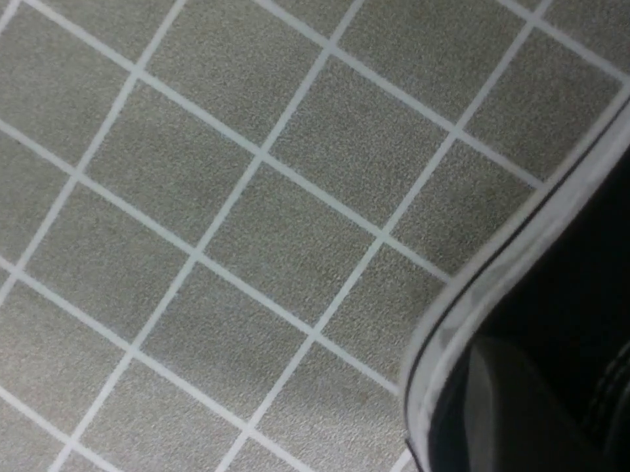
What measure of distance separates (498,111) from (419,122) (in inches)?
0.98

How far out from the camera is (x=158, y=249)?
0.204m

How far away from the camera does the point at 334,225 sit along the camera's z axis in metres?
0.198

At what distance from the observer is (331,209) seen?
7.80 inches

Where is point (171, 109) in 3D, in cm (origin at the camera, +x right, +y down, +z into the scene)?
(-4.9, -4.3, 20.1)

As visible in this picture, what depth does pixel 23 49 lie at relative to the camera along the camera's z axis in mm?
205

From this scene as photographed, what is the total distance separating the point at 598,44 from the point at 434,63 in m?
0.050

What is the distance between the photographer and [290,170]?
0.652 feet

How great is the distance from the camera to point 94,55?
203mm

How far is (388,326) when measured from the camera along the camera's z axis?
198 mm

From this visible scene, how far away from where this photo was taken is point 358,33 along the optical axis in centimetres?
19.5

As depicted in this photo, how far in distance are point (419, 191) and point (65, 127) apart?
12.2cm

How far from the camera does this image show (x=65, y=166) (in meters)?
0.205

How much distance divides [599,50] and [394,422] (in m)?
0.136

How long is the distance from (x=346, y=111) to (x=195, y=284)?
78mm

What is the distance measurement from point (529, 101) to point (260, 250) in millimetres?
99

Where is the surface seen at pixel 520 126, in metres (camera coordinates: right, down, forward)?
(0.065, -0.035, 0.192)

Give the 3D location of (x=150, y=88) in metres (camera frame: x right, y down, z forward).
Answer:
(-0.056, -0.050, 0.201)
